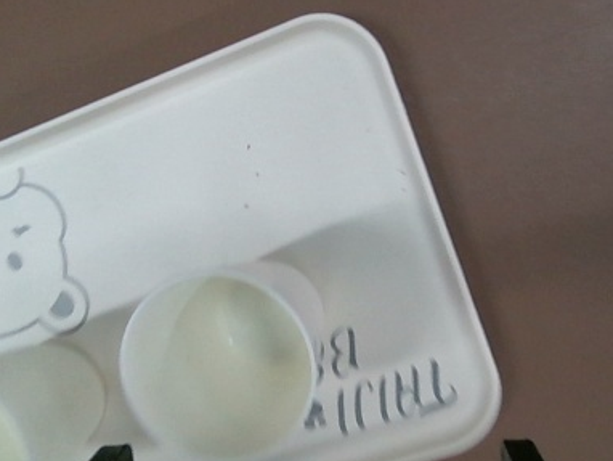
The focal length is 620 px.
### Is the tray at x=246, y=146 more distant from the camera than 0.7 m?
no

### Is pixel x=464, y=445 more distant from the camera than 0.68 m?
no

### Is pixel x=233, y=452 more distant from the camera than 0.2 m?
yes

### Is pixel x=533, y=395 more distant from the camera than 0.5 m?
no

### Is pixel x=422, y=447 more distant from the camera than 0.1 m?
yes

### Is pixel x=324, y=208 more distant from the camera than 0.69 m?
no

